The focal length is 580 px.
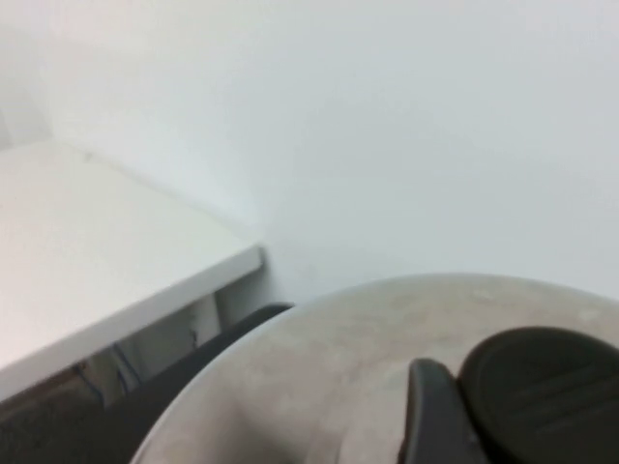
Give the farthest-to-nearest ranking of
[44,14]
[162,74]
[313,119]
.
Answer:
1. [44,14]
2. [162,74]
3. [313,119]

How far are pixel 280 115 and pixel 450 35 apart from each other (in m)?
0.22

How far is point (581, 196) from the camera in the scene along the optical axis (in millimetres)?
397

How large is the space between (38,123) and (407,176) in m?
0.90

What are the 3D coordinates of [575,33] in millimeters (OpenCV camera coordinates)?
(164, -129, 361)

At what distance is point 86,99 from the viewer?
955mm

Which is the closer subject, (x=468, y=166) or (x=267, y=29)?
(x=468, y=166)

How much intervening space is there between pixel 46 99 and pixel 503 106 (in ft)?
2.98

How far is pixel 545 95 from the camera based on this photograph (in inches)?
15.30

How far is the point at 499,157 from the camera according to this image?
43.1cm

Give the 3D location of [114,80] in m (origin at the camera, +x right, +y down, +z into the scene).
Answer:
(-0.281, -0.239, 0.861)

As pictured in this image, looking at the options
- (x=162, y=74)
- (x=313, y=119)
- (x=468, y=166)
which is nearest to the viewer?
(x=468, y=166)

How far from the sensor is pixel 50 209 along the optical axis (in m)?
0.85

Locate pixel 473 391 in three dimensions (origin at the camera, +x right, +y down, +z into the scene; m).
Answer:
(0.028, 0.025, 0.101)

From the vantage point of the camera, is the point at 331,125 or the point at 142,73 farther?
the point at 142,73

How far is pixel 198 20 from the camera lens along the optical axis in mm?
655

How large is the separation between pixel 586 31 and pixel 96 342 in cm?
53.1

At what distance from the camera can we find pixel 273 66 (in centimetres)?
59.1

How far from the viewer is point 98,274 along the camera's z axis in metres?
0.70

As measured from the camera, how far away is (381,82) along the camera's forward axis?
1.621 ft

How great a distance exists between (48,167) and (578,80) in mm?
866

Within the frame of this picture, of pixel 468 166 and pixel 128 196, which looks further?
pixel 128 196

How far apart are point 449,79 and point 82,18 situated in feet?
2.10
